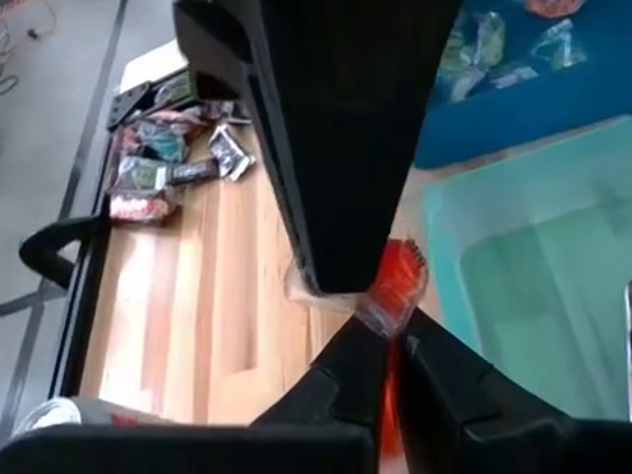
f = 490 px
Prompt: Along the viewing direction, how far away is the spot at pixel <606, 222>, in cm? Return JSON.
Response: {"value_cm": 31.2}

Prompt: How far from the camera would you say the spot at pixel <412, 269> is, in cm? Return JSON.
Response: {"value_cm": 10.2}

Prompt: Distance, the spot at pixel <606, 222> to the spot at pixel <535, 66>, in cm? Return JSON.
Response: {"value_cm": 15.2}

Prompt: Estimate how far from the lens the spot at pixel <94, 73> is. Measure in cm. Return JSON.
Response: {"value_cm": 297.3}

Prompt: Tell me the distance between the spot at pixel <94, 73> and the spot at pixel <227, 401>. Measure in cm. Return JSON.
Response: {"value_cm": 307.2}

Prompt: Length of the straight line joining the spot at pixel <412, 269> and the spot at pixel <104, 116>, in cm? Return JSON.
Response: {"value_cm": 286.4}

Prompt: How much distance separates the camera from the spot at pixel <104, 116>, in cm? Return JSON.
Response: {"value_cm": 265.4}

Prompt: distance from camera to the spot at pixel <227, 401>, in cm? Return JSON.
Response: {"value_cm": 37.5}

